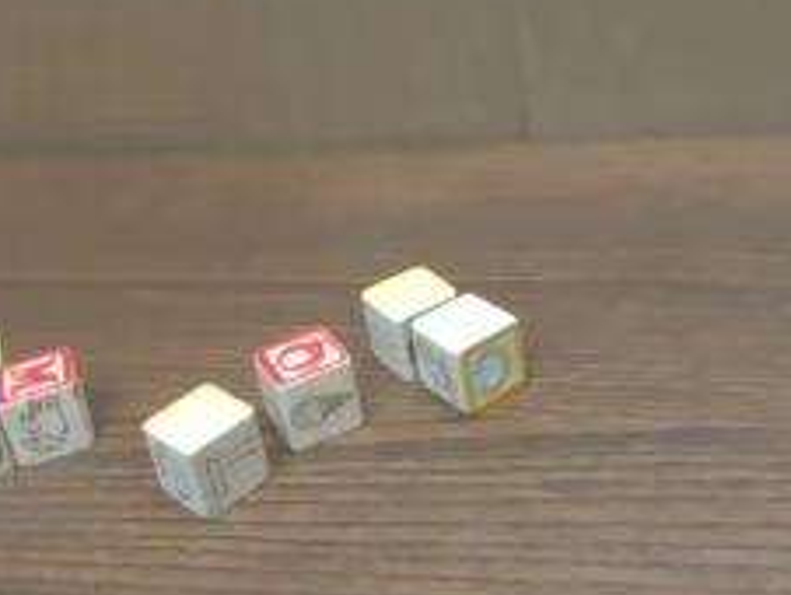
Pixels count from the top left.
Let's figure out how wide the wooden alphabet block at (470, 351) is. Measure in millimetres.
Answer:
43 mm.
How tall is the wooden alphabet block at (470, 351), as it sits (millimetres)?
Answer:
31 mm.
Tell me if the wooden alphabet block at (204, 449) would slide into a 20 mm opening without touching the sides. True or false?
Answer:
False.
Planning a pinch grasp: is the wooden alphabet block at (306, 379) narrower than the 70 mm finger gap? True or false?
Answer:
True.
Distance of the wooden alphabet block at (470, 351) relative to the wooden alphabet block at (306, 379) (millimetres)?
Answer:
61 mm.
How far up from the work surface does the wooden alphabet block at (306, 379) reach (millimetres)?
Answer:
31 mm.
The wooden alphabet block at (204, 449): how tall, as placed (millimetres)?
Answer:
31 mm.
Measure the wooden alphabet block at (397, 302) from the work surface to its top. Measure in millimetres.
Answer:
30 mm.
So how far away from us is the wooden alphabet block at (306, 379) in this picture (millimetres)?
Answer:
415 mm.
